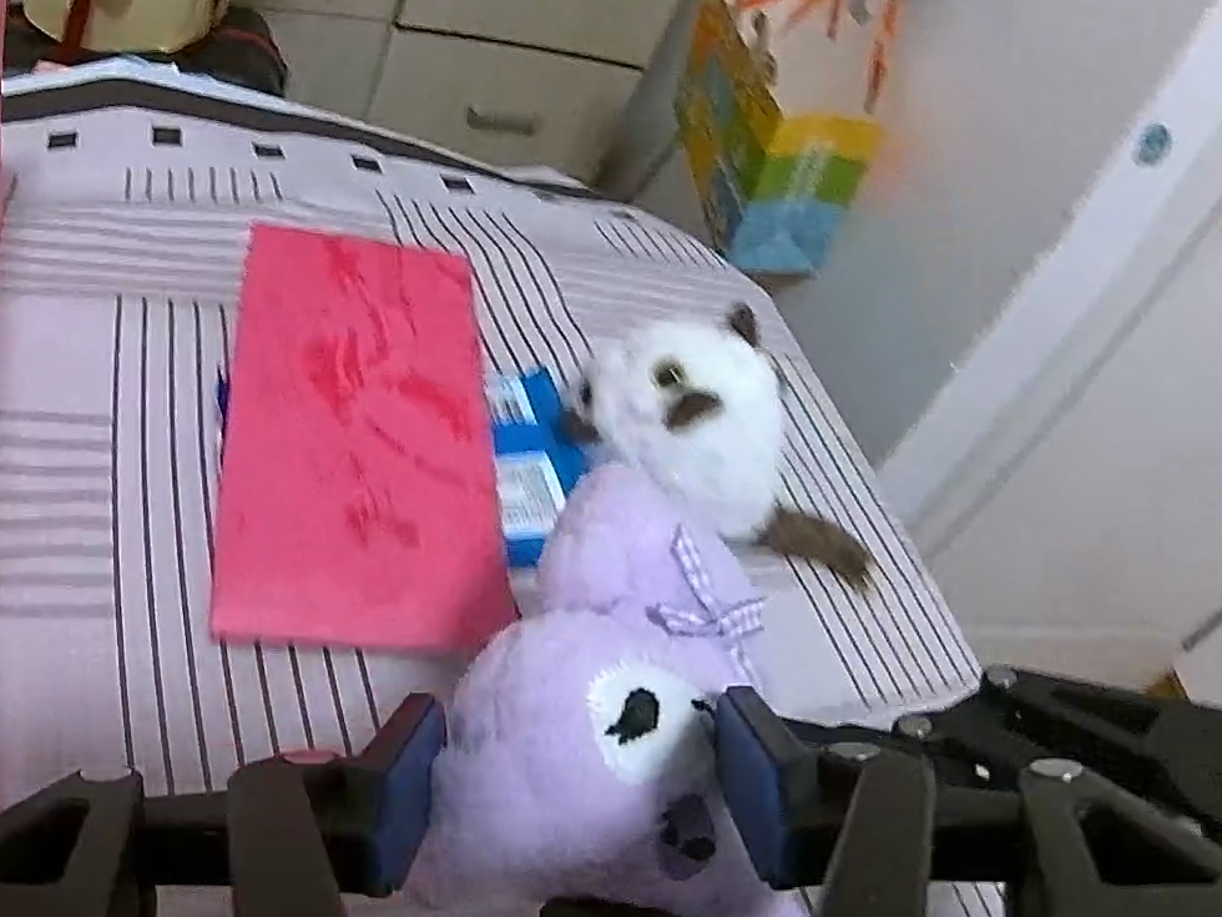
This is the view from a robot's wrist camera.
Query: Could you tell me whether the red card at (x=358, y=519) would fit into a gap 20 centimeters wide? Write 1 for yes and 0 for no.
Result: 1
